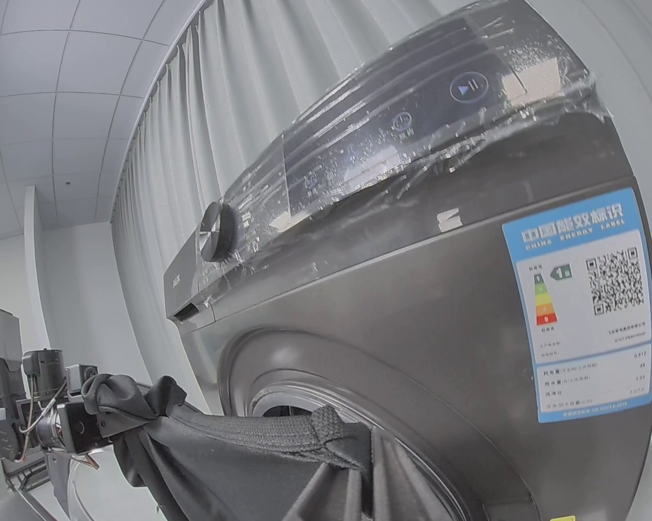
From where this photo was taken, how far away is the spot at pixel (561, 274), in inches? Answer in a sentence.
It's about 3.3 inches away.
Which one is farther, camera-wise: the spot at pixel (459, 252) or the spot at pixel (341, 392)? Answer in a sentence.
I think the spot at pixel (341, 392).
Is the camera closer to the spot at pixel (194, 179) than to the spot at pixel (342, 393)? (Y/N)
N.
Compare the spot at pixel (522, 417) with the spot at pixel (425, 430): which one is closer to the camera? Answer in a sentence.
The spot at pixel (522, 417) is closer.
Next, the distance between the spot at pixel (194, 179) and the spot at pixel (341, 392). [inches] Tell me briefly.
Roughly 58.2 inches.
